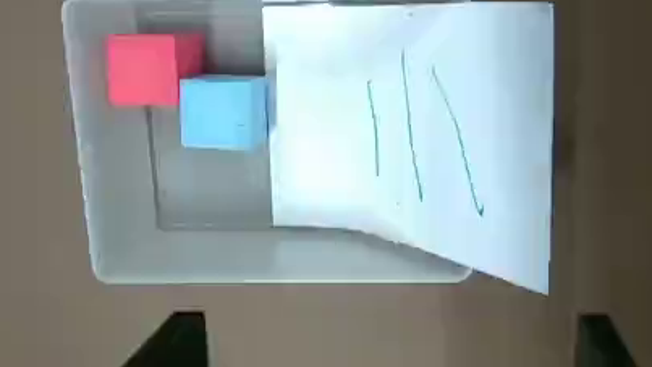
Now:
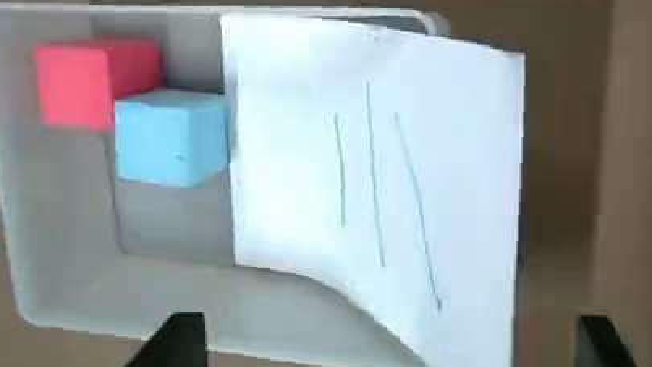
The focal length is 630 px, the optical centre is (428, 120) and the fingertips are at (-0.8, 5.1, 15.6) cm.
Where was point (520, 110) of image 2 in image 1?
[550, 53]
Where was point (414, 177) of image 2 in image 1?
[455, 119]
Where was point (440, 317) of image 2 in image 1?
[479, 222]
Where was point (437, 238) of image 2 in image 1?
[478, 158]
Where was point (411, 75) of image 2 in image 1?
[449, 39]
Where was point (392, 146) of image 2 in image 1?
[431, 98]
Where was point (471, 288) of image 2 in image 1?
[511, 194]
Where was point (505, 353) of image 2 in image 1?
[545, 242]
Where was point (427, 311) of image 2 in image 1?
[469, 220]
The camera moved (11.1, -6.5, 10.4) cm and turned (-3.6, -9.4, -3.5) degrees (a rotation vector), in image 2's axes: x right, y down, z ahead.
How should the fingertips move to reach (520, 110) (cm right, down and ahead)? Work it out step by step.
Same point in image 1: (550, 53)
Lens distortion: small
Corrected for the turn = (550, 53) rotated by (3.6, 9.4, 3.5) degrees = (669, 20)
Shift in x = 669 − 520 = 149 px
Pixels from centre = 669 − 428 = 241 px
Depth = (focal length × move right − pixels from centre × move ahead) / shift = (630 × 11.1 − 241 × 10.4) / 149 = (6993 − 2506.4) / 149 = 4486.6 / 149 = 30.1 cm
Right of the camera = (x − centre x) × depth / focal length = (520 − 428) × 30.1 / 630 = 4.4 cm
Down from the camera = (y − centre y) × depth / focal length = (110 − 120) × 30.1 / 630 = -0.5 cm
From the fingertips = (right, down, depth) − fingertips = (4.4, -0.5, 30.1) − (-0.8, 5.1, 15.6) = (5.2, -5.6, 14.5) cm
If I closed now, would that point be between the fingertips? no
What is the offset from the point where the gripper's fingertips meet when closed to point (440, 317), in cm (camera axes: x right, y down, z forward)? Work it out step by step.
Same point in image 1: (479, 222)
Lens distortion: small
Corrected for the turn = (479, 222) rotated by (3.6, 9.4, 3.5) degrees = (579, 190)
Shift in x = 579 − 440 = 139 px
Pixels from centre = 579 − 428 = 151 px
Depth = (focal length × move right − pixels from centre × move ahead) / shift = (630 × 11.1 − 151 × 10.4) / 139 = (6993 − 1570.4) / 139 = 5422.6 / 139 = 39.0 cm
Right of the camera = (x − centre x) × depth / focal length = (440 − 428) × 39.0 / 630 = 0.7 cm
Down from the camera = (y − centre y) × depth / focal length = (317 − 120) × 39.0 / 630 = 12.2 cm
From the fingertips = (right, down, depth) − fingertips = (0.7, 12.2, 39.0) − (-0.8, 5.1, 15.6) = (1.5, 7.1, 23.4) cm
If I closed now, would that point be between the fingertips? no
